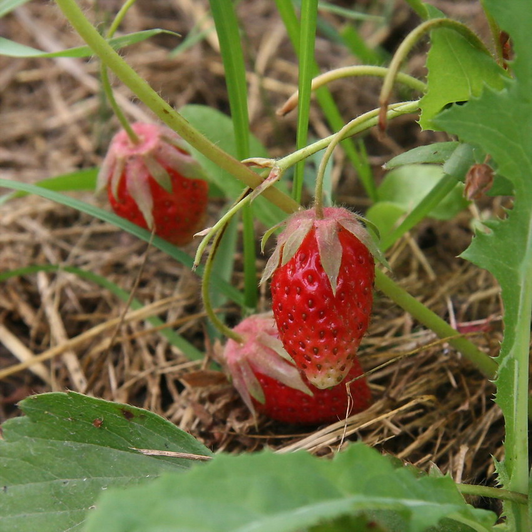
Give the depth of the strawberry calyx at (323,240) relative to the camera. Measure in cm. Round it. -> 19 cm
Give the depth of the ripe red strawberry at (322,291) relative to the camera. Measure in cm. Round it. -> 19 cm
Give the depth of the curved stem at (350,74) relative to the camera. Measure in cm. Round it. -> 21 cm
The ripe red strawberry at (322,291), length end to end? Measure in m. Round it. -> 0.03 m
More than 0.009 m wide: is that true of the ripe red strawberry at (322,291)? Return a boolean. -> true
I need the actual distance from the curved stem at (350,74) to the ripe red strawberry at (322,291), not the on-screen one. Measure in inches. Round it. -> 2 in
